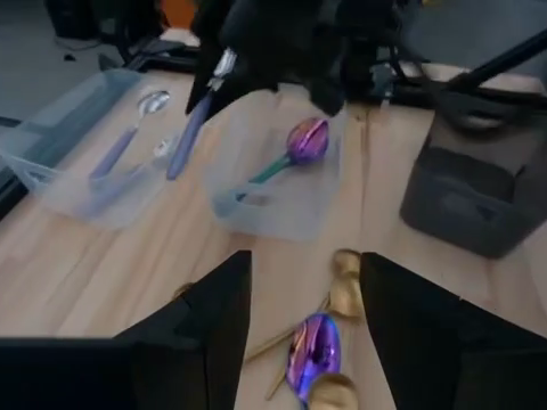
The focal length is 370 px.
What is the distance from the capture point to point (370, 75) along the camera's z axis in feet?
1.962

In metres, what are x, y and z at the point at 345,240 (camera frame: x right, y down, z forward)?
(0.080, 0.040, 0.408)

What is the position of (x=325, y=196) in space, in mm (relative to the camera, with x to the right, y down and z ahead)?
(64, -11, 455)

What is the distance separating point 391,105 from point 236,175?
0.314m

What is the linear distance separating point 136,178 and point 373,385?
349 mm

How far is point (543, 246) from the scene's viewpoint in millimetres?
416

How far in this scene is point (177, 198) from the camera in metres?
0.439

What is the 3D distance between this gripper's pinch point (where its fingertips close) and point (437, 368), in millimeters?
48

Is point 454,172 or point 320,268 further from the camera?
point 454,172

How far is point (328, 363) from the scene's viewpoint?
0.964ft

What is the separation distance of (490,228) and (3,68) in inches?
120.77

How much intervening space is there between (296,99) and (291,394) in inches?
18.03

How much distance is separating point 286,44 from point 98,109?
0.408 m

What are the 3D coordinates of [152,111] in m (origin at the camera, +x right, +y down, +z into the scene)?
(-0.184, -0.143, 0.563)

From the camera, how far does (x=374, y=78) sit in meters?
0.611

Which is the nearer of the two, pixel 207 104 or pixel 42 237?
pixel 207 104

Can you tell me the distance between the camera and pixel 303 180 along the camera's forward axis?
47.3 centimetres

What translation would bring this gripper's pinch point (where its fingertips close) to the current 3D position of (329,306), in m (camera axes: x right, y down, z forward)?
(0.042, 0.077, 0.240)

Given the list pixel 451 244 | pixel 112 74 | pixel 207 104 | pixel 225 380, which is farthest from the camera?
pixel 112 74

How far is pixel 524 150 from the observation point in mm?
481

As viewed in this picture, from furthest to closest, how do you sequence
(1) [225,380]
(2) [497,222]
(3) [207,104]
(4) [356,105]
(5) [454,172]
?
(4) [356,105] > (5) [454,172] > (2) [497,222] > (3) [207,104] > (1) [225,380]

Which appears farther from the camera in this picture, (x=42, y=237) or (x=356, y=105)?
(x=356, y=105)

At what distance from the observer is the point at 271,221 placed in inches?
15.67

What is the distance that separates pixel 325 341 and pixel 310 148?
0.244 m

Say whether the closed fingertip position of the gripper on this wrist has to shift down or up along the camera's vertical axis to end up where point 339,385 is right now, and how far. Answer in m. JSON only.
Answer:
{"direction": "down", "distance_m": 0.121}

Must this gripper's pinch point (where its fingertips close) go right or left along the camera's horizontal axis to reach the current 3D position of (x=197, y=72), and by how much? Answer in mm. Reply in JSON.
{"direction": "left", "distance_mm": 72}

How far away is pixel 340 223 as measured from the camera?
0.424 meters
